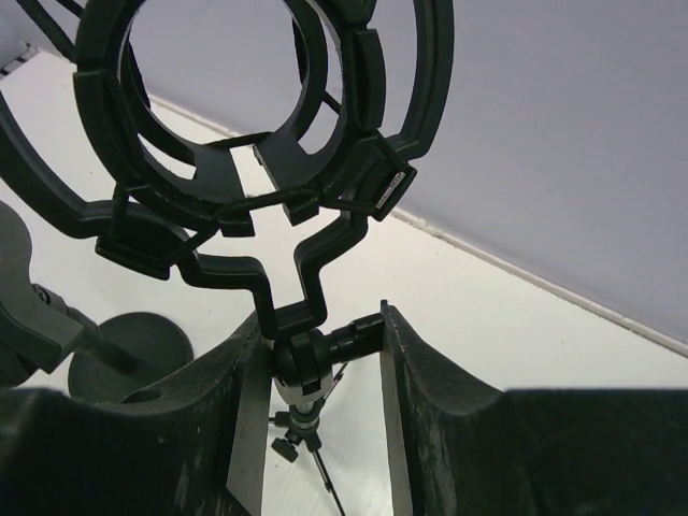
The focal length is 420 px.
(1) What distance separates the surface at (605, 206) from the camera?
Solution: Around 38.4 cm.
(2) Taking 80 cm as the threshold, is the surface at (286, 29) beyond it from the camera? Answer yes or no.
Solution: No.
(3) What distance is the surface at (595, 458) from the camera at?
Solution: Around 3.1 cm.
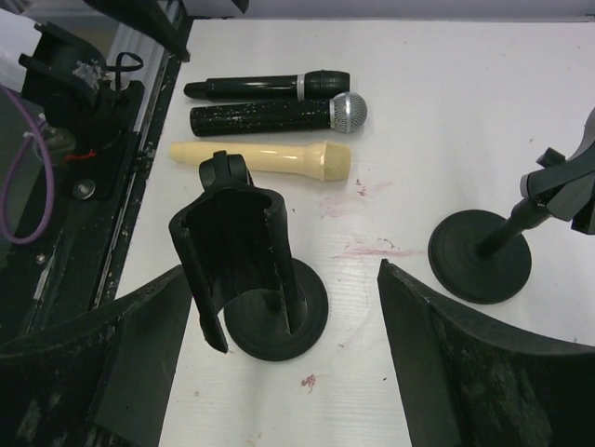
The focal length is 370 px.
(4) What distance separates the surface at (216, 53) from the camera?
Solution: Around 57.4 cm.
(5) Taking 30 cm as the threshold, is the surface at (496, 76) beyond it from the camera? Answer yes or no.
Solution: Yes.
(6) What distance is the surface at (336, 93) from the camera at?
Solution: Around 48.7 cm.
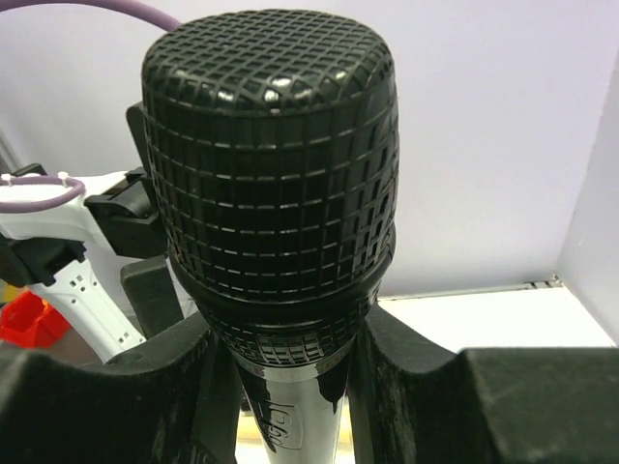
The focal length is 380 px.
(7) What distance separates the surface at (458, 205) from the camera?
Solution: Around 74.7 cm.
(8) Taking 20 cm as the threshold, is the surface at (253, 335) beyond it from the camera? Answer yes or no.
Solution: No.
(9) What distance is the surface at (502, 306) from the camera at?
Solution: Around 76.3 cm.
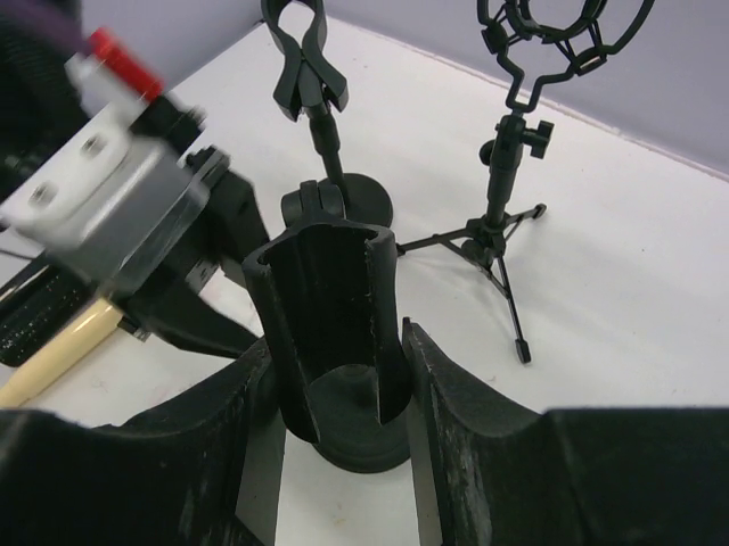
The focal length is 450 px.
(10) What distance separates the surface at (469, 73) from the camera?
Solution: Around 62.6 cm.
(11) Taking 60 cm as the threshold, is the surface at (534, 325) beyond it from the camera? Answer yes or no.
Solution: No.
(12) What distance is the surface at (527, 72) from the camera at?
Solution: Around 58.1 cm.
